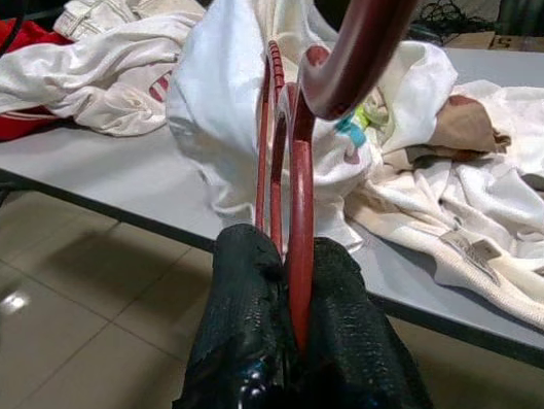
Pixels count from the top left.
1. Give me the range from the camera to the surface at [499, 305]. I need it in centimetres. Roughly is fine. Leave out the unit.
25
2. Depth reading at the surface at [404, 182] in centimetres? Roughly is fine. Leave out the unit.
34
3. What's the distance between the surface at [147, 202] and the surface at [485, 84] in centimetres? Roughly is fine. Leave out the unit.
44
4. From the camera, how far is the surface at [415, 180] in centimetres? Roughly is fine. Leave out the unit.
34
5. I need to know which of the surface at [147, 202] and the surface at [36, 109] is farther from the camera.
surface at [36, 109]
